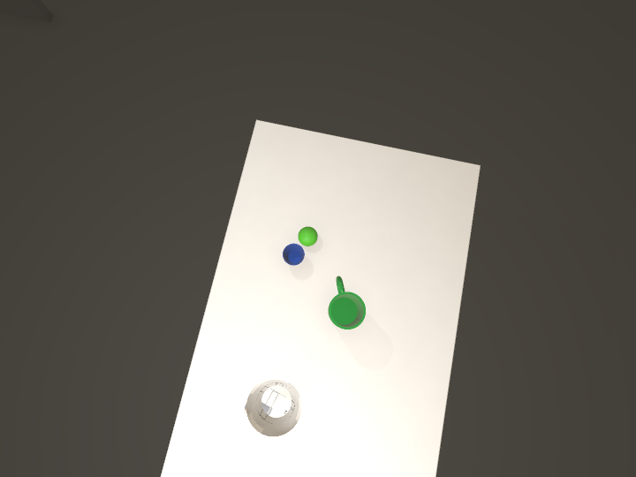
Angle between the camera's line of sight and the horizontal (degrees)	79
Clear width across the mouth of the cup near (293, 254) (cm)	4.3
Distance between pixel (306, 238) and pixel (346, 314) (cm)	18.1
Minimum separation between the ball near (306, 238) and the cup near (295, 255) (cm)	1.1
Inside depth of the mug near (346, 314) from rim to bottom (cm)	8.9
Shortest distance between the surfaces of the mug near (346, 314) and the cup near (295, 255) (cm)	7.7
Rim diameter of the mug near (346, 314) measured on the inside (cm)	6.2
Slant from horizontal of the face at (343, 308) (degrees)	0
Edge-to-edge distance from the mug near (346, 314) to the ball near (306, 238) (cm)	8.9
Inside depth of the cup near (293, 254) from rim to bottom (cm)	4.4
